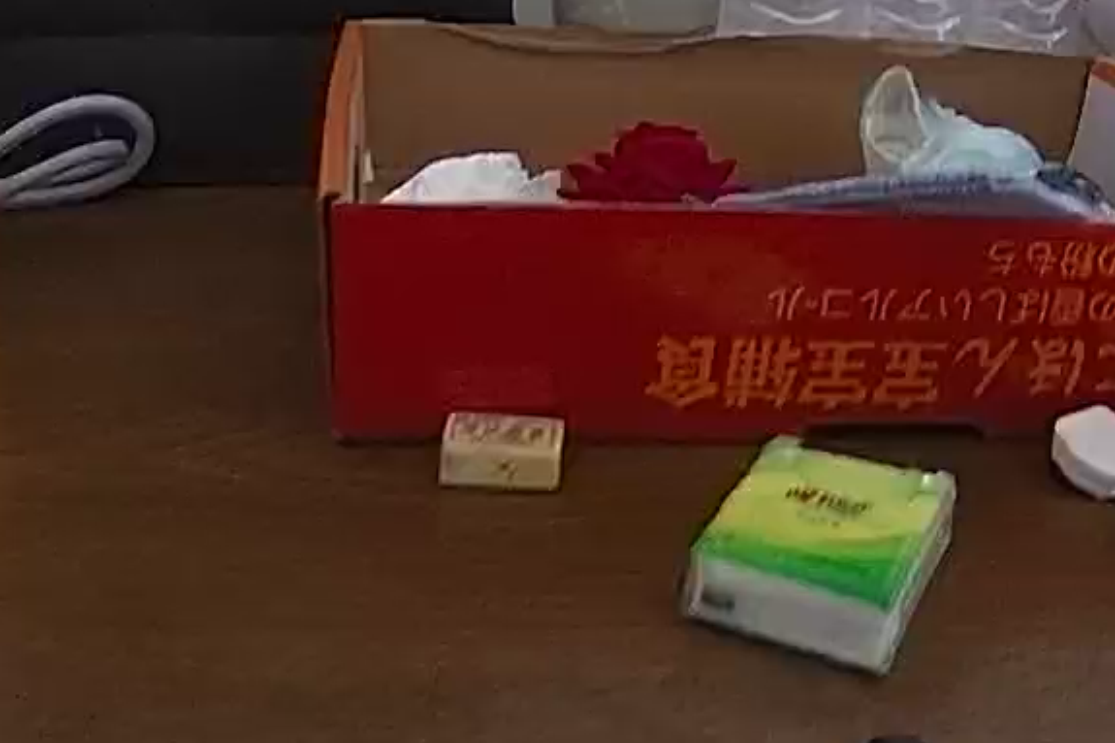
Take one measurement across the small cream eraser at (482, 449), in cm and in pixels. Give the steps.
Physical size ≈ 3.2 cm
Endpoints: (440, 447), (560, 454)
Size in the image = √((560 − 440)² + (454 − 447)²) = 120 px
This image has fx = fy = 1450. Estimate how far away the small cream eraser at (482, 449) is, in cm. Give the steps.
Depth = focal length × physical size ÷ size in the image = 1450 × 3.2 ÷ 120 = 38.7 cm
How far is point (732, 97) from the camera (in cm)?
58.8
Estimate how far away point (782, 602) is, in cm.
31.2
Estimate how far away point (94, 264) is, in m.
0.54
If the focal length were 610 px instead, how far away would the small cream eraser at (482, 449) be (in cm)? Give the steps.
Depth = focal length × physical size ÷ size in the image = 610 × 3.2 ÷ 120 = 16.3 cm
